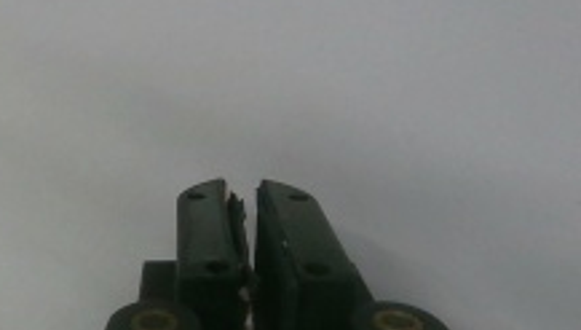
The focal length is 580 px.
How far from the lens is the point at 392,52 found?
0.17m

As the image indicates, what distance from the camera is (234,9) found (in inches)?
6.67

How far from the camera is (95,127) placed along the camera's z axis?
0.485 feet

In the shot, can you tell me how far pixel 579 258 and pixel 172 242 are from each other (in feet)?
0.30

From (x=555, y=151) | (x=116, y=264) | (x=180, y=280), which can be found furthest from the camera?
(x=555, y=151)

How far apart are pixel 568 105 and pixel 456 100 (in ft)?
0.09

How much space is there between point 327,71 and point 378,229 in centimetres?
4.6

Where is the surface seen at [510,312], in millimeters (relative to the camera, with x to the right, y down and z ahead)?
(47, 33, 137)

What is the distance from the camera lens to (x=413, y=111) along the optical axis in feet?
0.52

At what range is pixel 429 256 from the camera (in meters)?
0.14

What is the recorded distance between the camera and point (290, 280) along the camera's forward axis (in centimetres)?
7.8

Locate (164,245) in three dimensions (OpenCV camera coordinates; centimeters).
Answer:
(-3.0, 1.9, 13.5)

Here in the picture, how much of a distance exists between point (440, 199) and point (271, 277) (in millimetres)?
73

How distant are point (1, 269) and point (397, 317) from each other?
0.10 meters

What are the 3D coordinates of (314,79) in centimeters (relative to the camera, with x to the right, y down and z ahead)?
(0.6, -2.3, 16.1)

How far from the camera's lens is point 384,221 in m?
0.14

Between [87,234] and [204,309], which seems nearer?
[204,309]

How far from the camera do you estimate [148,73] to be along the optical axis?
6.19 inches

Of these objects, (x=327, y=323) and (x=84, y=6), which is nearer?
(x=327, y=323)

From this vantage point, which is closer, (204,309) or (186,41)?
(204,309)

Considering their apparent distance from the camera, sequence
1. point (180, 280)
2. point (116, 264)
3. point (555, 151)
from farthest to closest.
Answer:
point (555, 151) > point (116, 264) > point (180, 280)

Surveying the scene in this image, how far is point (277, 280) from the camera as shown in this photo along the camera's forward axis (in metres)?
0.08

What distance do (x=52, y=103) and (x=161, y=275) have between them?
0.08 meters
